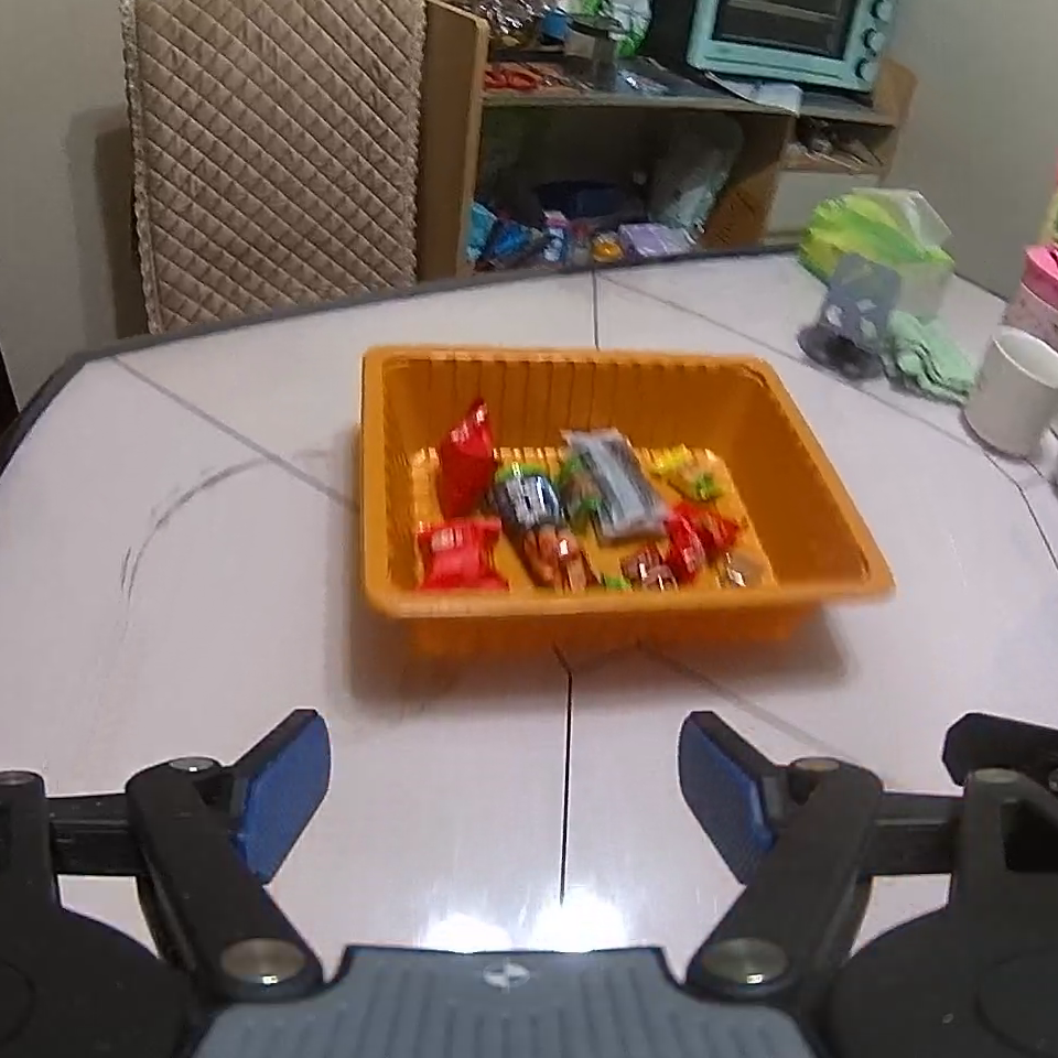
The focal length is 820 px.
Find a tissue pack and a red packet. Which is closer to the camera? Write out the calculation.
Tissue pack: pixel (880, 237), depth ≈ 73.7 cm
Red packet: pixel (457, 557), depth ≈ 44.0 cm
Compare the depths: 44.0 < 73.7
Answer: red packet
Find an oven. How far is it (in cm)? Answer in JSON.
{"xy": [791, 6], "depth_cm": 119.1}
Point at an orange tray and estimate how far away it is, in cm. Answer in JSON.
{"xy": [813, 446], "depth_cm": 48.6}
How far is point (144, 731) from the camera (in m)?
0.38
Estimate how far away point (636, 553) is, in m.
0.48
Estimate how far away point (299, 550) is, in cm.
47.3
